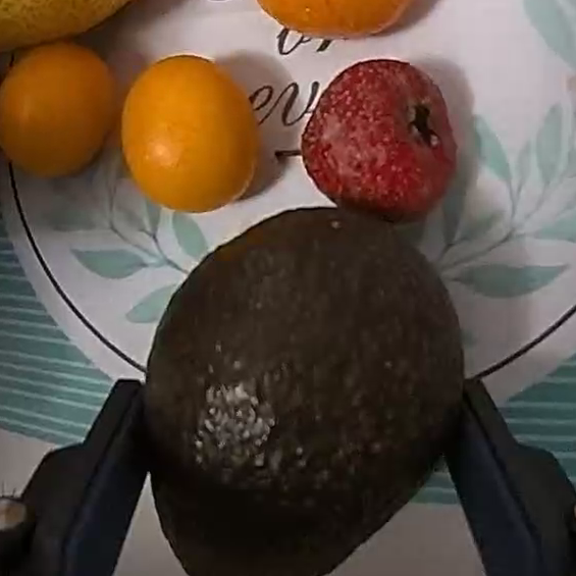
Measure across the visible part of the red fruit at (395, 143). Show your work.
Physical size ≈ 3.1 cm
Endpoints: (315, 106), (456, 171)
Size in pixels = √((456 − 315)² + (171 − 106)²) = 155 px
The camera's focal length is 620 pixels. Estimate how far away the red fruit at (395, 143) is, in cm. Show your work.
Distance = focal length × physical size ÷ size in pixels = 620 × 3.1 ÷ 155 = 12.4 cm
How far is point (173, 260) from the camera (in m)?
0.154
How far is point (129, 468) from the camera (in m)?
0.093
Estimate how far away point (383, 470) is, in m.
0.089
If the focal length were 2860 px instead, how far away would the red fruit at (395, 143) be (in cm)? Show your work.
Distance = focal length × physical size ÷ size in pixels = 2860 × 3.1 ÷ 155 = 57.2 cm
